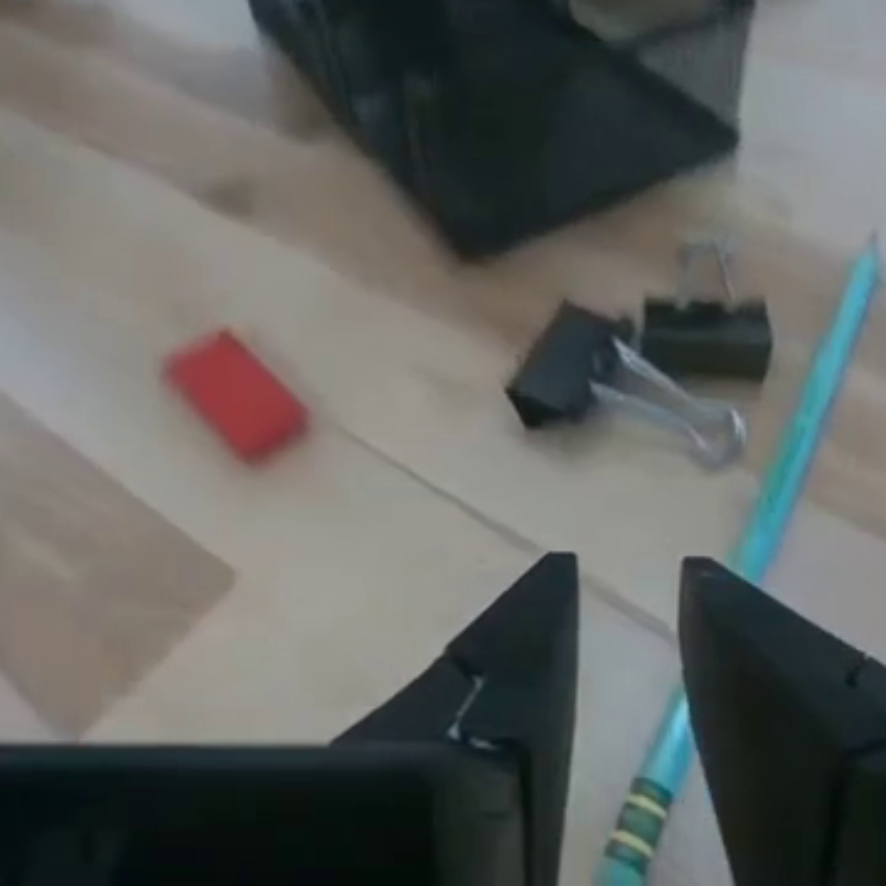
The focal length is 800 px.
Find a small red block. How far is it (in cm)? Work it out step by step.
Location: (237, 392)
Endpoints: (206, 423), (266, 368)
Span in pixels = sqrt((266 - 206)**2 + (423 - 368)**2) = 81 px
Actual span ~ 2.1 cm
Depth = focal length * actual span / span in pixels = 800 * 2.1 / 81 = 20.7 cm
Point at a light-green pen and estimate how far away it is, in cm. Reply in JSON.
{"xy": [815, 395], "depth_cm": 20.1}
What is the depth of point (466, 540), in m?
0.183
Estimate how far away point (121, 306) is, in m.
0.240
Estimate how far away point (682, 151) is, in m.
0.252
